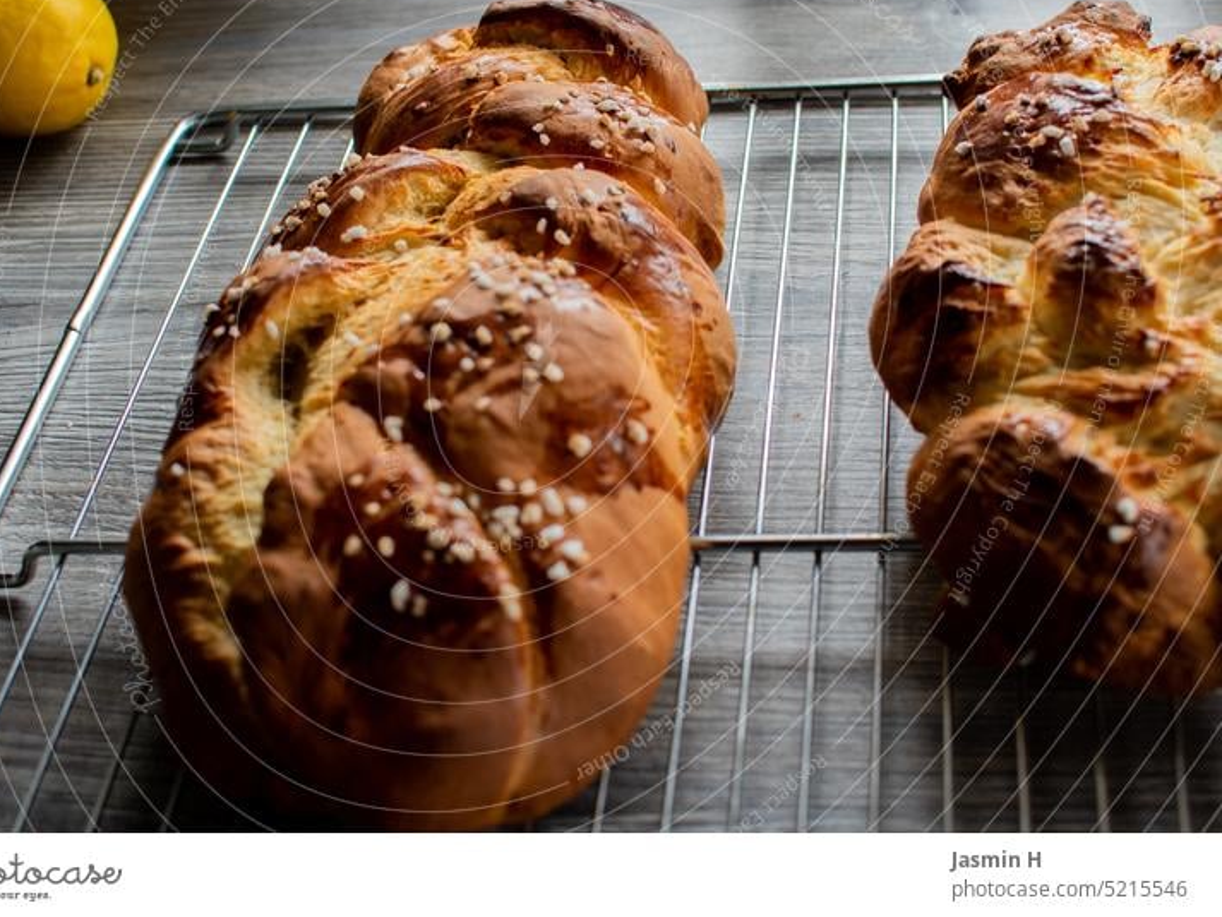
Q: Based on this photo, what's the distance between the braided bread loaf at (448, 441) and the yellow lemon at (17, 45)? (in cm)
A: 34.1 centimetres
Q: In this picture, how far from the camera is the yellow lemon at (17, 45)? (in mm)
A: 895 millimetres
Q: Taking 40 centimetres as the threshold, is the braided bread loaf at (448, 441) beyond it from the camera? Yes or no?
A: yes
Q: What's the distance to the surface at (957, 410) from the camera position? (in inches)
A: 26.6 inches
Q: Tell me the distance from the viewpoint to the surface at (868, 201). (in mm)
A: 859 millimetres
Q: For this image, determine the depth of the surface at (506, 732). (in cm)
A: 62.5 centimetres
